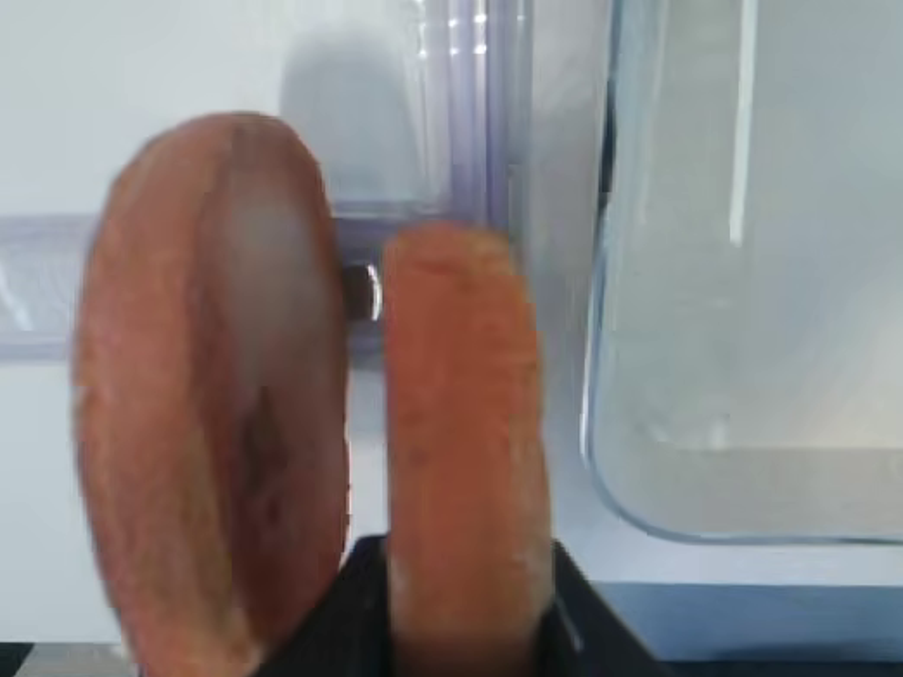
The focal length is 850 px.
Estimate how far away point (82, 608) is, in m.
0.25
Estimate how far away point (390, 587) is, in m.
0.09
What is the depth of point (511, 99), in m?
0.17
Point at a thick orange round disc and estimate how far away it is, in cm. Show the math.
Pixel: (461, 399)
Endpoints: (391, 527), (550, 525)
Size in pixels = √((550 − 391)² + (527 − 525)²) = 159 px
True size ≈ 1.7 cm
Depth = focal length × true size ÷ size in pixels = 850 × 1.7 ÷ 159 = 9.1 cm
